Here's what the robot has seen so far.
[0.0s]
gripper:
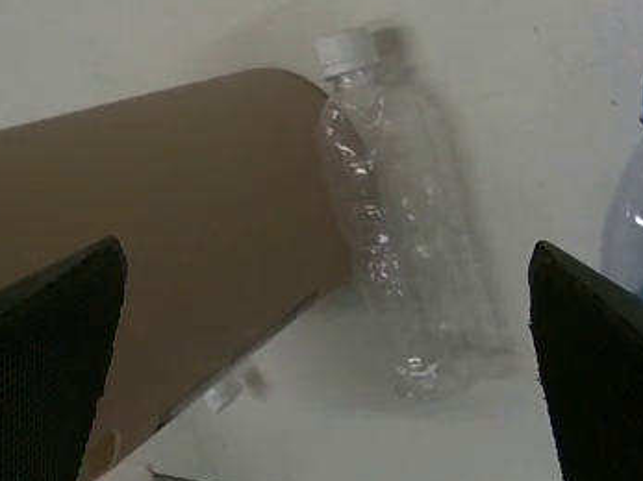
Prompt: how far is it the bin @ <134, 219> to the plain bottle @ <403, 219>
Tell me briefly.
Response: I'd say 17.2 cm.

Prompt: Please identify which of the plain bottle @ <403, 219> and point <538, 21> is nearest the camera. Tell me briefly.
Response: Point <538, 21>.

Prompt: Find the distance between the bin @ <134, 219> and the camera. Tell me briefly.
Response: About 34.2 cm.

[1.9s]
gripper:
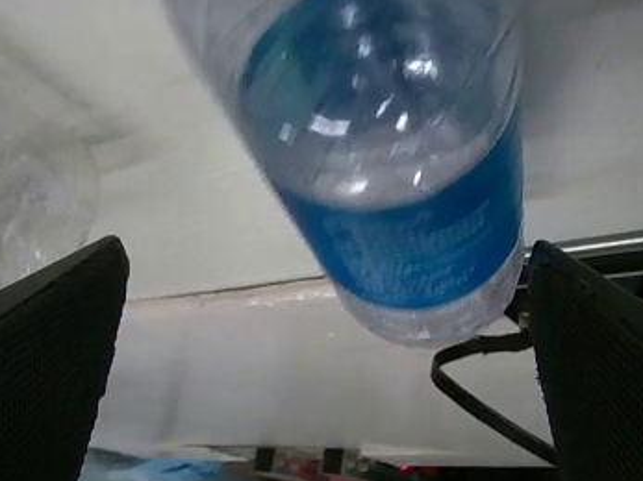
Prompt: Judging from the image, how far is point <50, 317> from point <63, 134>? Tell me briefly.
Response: It's about 16.1 cm.

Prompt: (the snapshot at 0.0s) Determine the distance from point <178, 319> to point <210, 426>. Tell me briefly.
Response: That's roughly 41.4 cm.

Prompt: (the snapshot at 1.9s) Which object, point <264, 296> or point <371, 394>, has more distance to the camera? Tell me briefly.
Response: I think point <371, 394>.

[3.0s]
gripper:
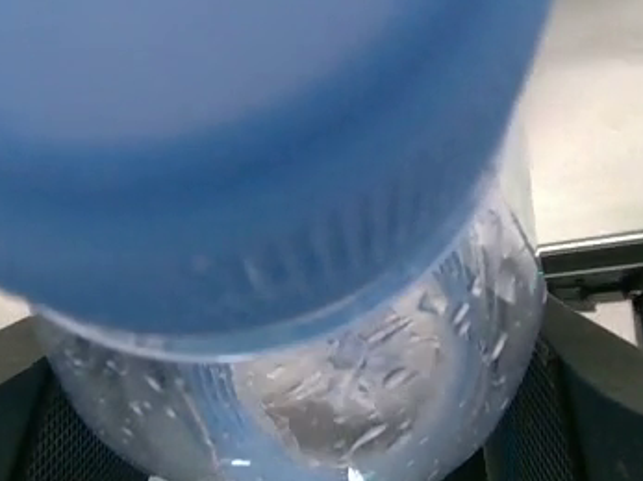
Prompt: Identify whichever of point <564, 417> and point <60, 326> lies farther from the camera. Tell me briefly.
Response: Point <60, 326> is the farther one.

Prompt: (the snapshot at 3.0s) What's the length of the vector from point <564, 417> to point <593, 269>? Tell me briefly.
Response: Somewhere around 29.3 cm.

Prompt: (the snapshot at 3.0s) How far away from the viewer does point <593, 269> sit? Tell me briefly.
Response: Roughly 35.2 cm.

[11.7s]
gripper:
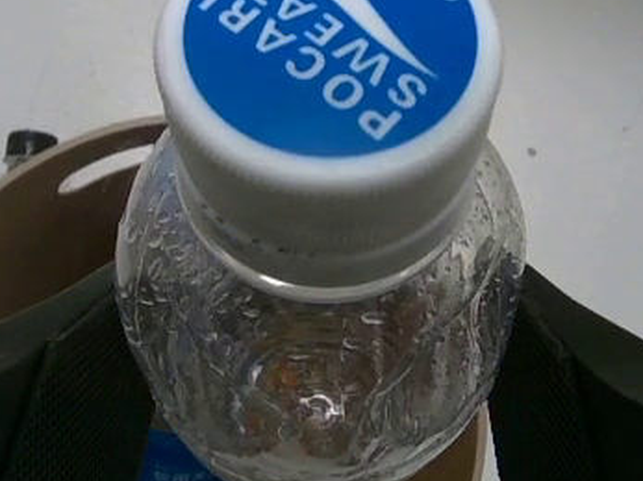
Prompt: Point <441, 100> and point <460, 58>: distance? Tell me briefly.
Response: About 0.6 cm.

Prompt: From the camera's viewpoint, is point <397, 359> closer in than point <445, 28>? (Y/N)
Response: N

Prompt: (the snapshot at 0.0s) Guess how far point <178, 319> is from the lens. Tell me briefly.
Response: About 35.0 cm.

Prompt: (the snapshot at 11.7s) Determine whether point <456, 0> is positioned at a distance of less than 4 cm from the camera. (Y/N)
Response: N

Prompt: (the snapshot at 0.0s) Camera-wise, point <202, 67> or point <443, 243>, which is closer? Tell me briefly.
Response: That would be point <443, 243>.

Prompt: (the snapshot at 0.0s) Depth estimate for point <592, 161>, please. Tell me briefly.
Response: I'd estimate 35.1 cm.

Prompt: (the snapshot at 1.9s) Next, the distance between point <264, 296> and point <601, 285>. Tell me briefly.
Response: The distance is about 29.3 cm.

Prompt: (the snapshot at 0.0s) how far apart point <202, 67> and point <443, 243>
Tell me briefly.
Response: That's roughly 22.0 cm.

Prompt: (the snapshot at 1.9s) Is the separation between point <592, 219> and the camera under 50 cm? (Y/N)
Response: Y

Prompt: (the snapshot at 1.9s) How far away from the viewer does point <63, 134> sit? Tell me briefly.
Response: Estimated at 26.2 cm.

